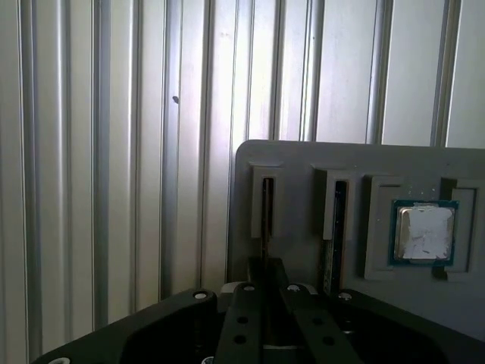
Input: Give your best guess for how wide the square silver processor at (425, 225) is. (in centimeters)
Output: ~3 centimeters
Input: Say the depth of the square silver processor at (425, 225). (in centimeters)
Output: ~16 centimeters
